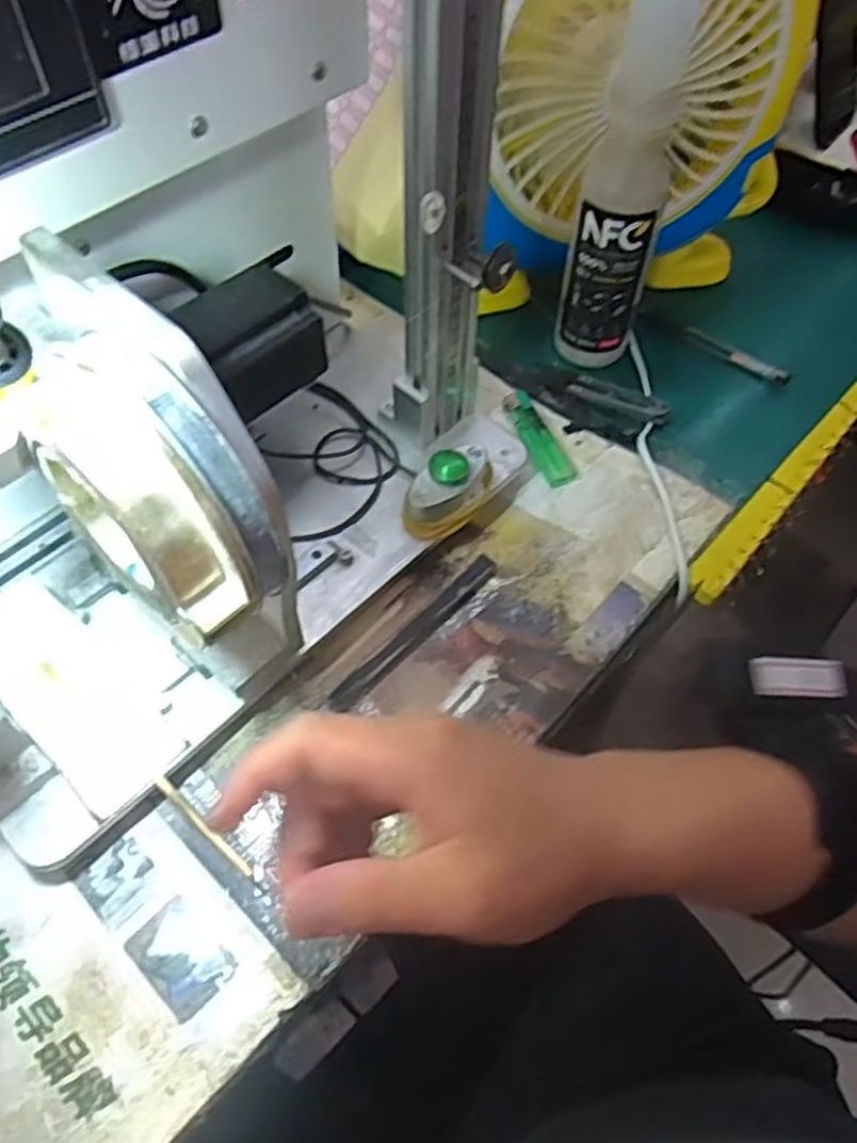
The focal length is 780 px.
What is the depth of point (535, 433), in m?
0.508
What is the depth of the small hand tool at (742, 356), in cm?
54.6
